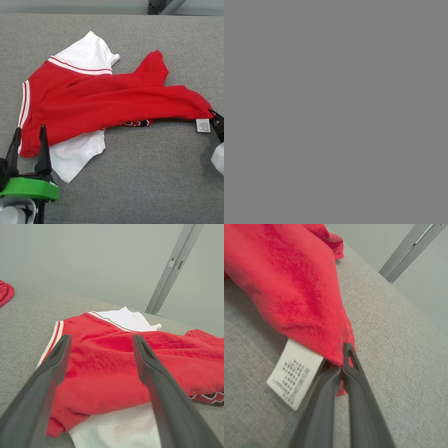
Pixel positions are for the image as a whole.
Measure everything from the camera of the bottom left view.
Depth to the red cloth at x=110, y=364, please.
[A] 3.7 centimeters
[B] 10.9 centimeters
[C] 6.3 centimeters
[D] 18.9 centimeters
D
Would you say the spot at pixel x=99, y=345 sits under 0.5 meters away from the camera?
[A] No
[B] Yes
B
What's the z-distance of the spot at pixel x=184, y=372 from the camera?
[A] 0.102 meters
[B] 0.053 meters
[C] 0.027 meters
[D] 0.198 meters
D
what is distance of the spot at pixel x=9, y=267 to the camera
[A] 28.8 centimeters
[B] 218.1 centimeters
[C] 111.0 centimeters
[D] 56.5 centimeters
D
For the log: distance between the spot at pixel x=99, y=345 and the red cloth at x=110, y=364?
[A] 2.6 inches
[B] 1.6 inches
B
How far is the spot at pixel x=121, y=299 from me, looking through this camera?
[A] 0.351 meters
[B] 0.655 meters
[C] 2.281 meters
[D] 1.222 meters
B
